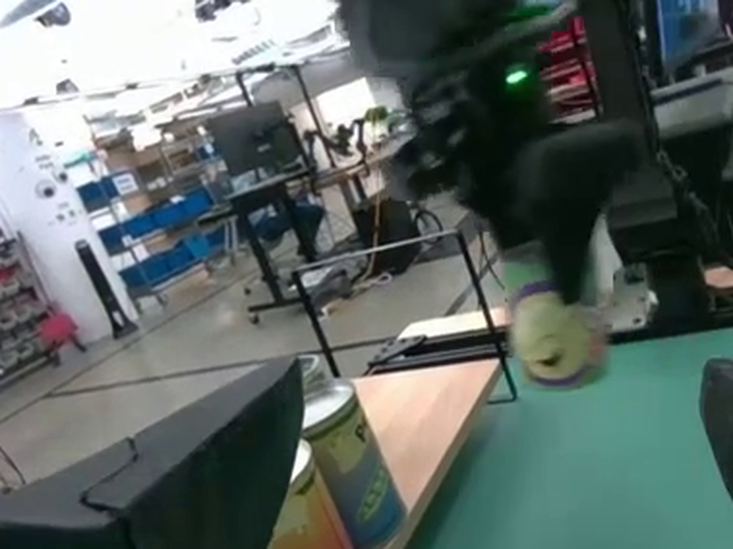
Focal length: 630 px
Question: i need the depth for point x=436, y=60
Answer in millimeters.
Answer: Around 300mm.

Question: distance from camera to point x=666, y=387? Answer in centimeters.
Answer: Around 50.5cm.

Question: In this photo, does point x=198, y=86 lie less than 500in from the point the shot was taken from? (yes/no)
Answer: Yes.

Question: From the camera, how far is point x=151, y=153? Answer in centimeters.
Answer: Close to 544.8cm.

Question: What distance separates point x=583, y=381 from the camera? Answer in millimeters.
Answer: About 375mm.

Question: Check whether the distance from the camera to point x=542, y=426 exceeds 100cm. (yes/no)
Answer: No.

